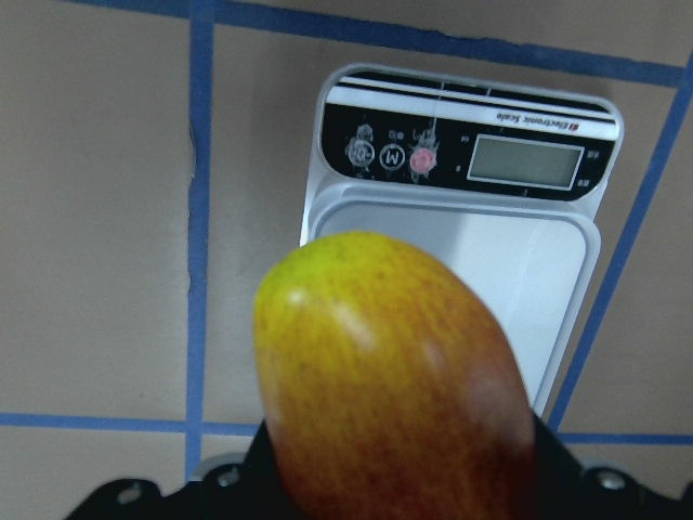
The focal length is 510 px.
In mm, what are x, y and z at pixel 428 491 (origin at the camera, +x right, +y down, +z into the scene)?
(16, 52, 113)

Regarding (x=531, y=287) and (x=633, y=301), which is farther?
(x=633, y=301)

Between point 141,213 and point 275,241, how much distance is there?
7.0 cm

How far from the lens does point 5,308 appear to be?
0.28 m

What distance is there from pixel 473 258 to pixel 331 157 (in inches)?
3.51

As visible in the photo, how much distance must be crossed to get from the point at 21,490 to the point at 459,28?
0.40 metres

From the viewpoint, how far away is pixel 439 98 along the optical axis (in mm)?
236

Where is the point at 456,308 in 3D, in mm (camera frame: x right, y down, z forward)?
(25, 12, 127)

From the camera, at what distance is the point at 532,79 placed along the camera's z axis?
0.838 ft

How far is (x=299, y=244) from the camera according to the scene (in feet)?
0.93

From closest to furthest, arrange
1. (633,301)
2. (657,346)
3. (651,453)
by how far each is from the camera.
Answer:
1. (633,301)
2. (657,346)
3. (651,453)

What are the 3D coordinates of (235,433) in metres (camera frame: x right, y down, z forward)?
(-0.082, 0.119, 0.345)

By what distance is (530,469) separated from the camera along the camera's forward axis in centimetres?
12.5

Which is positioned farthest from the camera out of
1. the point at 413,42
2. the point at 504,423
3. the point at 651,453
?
the point at 651,453

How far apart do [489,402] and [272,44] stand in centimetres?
18.6

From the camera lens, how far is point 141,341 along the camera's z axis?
30.0 centimetres

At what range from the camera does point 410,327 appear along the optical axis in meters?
0.12

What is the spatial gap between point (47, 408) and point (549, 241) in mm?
315

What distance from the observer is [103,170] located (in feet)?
0.82

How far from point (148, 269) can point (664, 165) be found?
29.6cm

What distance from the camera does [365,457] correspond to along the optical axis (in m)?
0.11

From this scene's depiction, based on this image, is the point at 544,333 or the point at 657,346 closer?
the point at 544,333

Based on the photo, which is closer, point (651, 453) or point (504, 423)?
point (504, 423)
